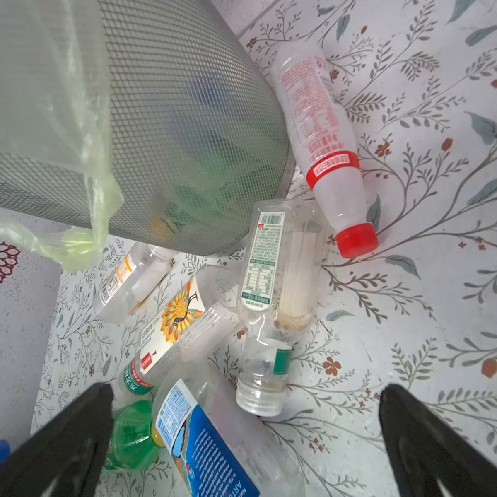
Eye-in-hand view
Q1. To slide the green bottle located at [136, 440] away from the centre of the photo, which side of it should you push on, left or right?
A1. right

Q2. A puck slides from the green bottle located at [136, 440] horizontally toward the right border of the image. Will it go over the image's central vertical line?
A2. yes

